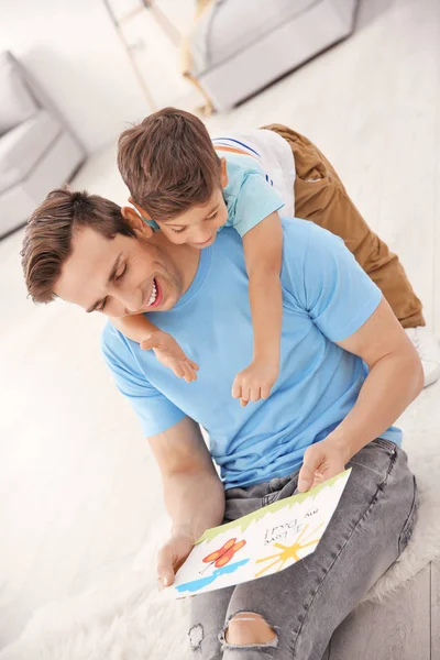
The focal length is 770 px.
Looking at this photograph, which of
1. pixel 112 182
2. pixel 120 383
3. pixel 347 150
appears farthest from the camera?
pixel 112 182

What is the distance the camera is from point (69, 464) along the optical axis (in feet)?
7.91

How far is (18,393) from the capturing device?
304cm

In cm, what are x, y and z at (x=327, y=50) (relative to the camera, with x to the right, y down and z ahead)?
(65, -171, 471)

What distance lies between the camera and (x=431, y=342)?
1829mm

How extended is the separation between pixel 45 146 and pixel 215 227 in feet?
14.1

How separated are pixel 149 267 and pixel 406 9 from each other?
149 inches

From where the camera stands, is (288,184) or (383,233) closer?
(288,184)

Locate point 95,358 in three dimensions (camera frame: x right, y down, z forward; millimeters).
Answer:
(-479, 108, 2967)

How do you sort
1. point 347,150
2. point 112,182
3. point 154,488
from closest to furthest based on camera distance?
1. point 154,488
2. point 347,150
3. point 112,182

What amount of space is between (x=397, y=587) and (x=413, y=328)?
0.73 metres

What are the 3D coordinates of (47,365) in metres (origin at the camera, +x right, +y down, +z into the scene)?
(-0.69, 0.14, 3.11)

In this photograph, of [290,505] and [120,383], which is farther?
[120,383]

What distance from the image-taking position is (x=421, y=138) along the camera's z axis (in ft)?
9.43

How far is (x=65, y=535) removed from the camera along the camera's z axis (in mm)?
2123

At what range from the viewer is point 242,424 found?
132cm

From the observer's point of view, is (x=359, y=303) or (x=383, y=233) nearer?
(x=359, y=303)

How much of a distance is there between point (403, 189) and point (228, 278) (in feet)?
5.04

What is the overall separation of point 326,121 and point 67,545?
8.05 ft

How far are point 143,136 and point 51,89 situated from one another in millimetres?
4890

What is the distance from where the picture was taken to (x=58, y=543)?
2.11 m

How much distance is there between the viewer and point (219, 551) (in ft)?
3.79

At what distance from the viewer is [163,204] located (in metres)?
1.22
